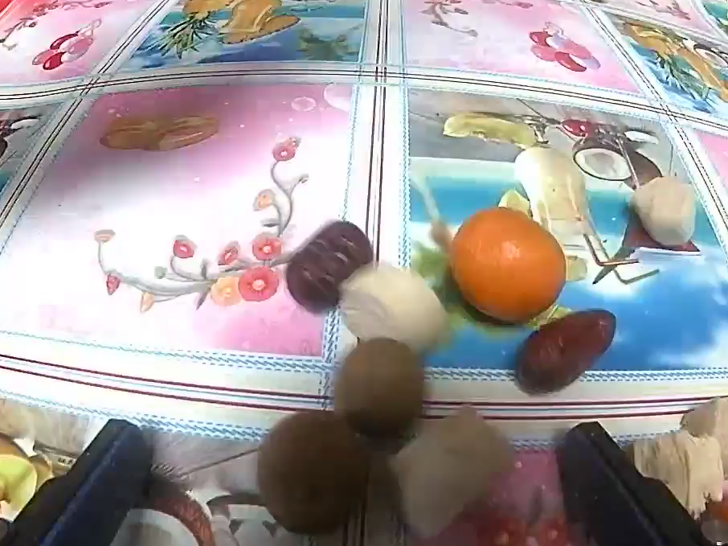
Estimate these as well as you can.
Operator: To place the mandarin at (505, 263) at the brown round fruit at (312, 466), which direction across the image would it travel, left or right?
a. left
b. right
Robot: a.
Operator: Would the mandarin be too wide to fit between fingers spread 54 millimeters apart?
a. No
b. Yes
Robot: a.
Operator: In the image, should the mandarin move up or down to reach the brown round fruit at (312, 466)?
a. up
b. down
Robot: b.
